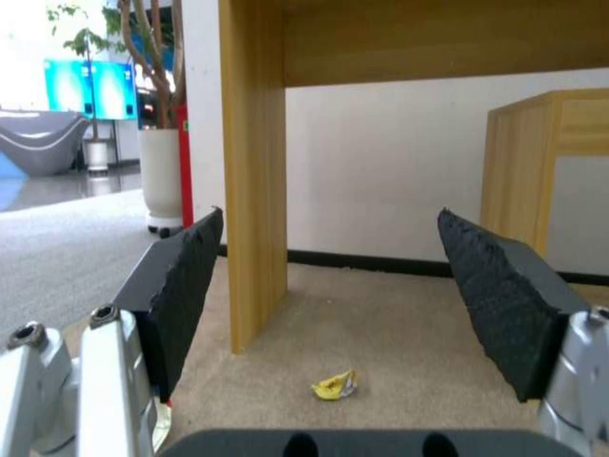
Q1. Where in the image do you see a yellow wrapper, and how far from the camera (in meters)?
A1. (334, 384), 0.732 m

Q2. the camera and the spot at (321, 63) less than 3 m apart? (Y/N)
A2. Y

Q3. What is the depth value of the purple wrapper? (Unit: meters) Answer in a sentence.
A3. There isn't a purple wrapper in this view.

